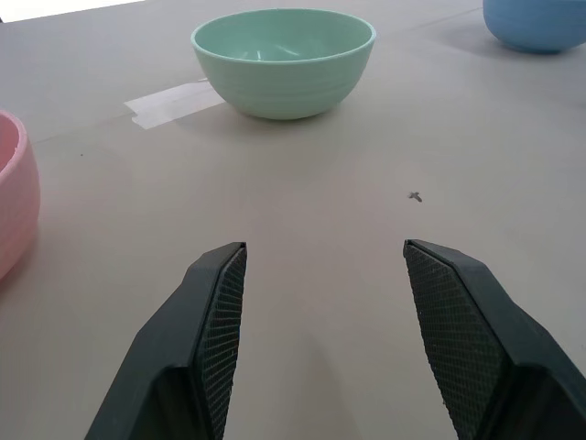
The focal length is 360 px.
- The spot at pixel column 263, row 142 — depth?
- Approx. 266 mm
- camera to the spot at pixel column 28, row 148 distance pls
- Approx. 160 mm
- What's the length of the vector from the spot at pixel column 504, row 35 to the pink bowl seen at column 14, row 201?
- Approx. 460 mm
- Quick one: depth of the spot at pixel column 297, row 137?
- Approx. 268 mm
